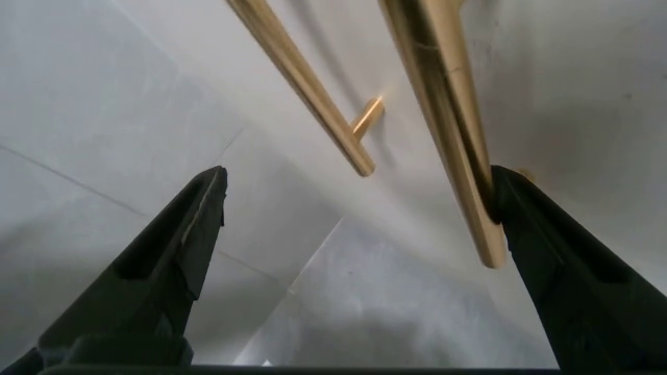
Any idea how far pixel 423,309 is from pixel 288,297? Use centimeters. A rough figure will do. 33
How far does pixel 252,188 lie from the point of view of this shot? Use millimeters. 636
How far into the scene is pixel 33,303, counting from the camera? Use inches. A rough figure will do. 19
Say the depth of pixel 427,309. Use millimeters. 676
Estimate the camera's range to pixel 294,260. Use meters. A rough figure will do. 0.80
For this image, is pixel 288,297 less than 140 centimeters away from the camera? Yes
